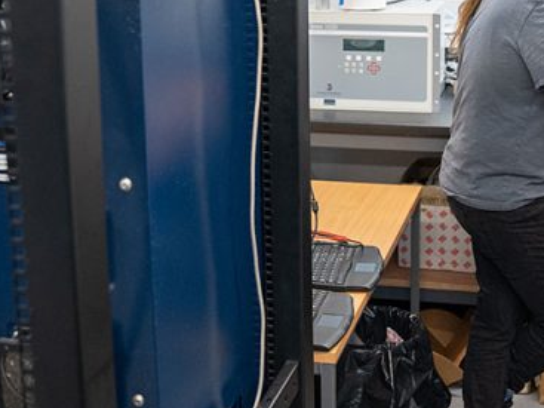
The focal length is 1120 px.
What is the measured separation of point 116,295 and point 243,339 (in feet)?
1.07

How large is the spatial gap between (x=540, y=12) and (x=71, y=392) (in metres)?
1.75

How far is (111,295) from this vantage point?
3.65 feet

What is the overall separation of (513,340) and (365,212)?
1.60 feet

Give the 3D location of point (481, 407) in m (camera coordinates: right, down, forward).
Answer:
(0.53, 0.51, 2.82)

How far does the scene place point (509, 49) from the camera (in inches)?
95.0

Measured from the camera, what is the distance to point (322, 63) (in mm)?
3392

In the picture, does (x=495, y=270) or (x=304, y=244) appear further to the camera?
(x=495, y=270)

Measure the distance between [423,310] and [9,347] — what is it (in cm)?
261

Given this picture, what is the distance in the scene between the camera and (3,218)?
1.15 metres

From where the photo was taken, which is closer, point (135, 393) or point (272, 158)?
point (135, 393)

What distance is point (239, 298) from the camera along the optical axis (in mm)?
1392

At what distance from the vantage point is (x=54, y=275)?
83 cm

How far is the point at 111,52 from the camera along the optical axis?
106 centimetres

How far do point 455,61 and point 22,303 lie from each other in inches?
118

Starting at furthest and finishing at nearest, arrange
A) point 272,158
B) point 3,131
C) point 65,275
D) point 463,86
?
point 463,86
point 272,158
point 3,131
point 65,275

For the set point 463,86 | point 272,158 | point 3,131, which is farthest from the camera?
point 463,86

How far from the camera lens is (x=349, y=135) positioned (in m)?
3.63

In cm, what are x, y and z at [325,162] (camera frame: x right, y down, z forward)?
(19, -15, 401)

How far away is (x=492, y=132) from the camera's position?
98.2 inches

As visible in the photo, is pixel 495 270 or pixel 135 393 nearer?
pixel 135 393

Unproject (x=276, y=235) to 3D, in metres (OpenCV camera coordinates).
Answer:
(0.01, 0.04, 1.43)

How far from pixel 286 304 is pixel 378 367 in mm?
1424
